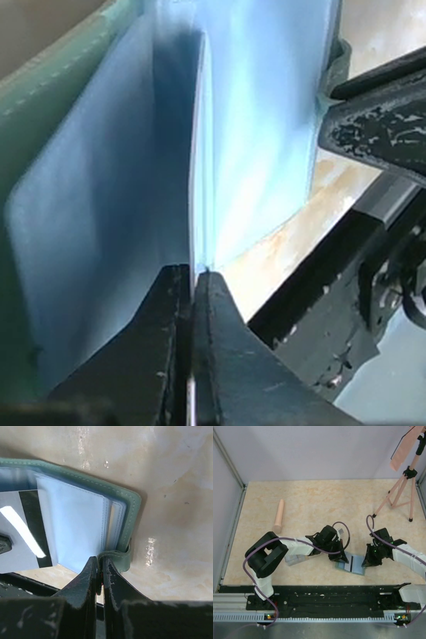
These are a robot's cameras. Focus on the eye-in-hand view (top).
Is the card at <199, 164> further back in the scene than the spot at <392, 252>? No
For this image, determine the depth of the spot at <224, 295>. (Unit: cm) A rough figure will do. The depth is 13cm.
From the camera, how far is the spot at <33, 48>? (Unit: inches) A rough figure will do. It's 5in away.
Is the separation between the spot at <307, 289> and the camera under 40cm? Yes
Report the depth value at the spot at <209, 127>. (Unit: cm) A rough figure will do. The depth is 16cm.
